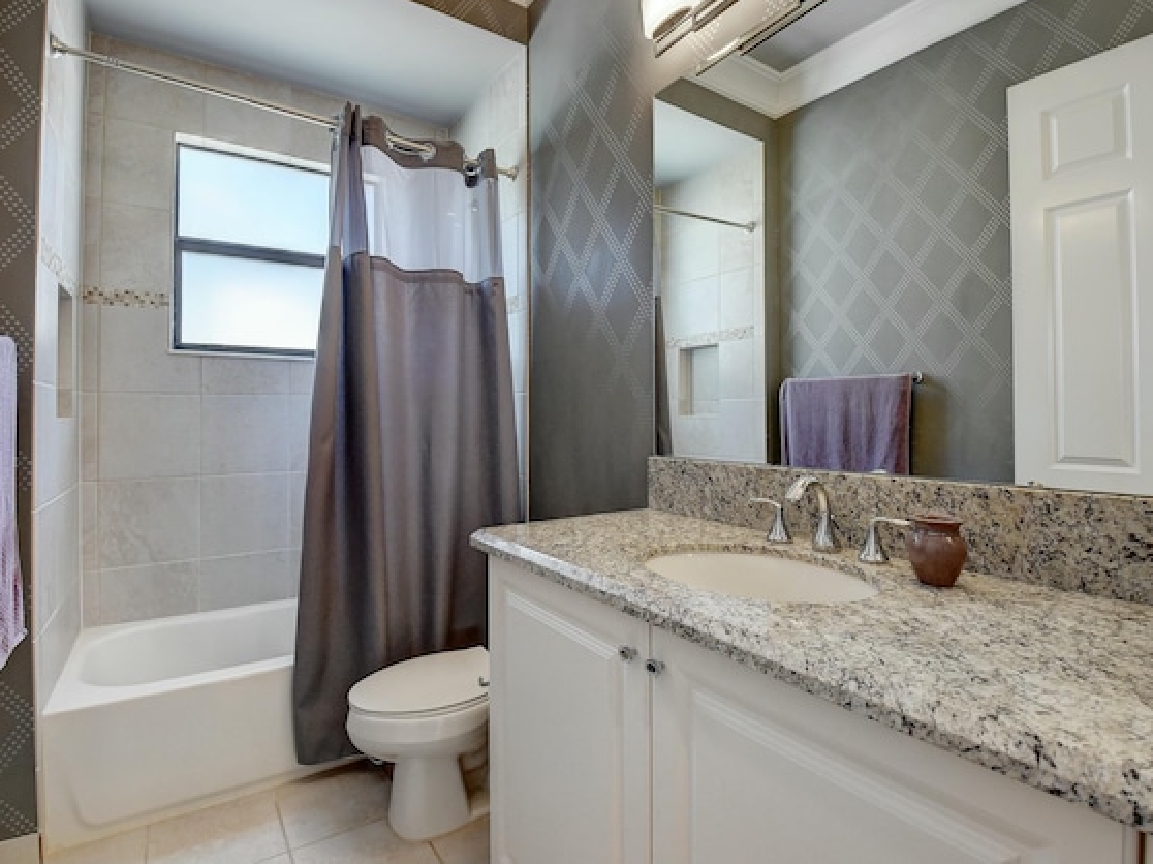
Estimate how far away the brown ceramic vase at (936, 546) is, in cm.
91.0
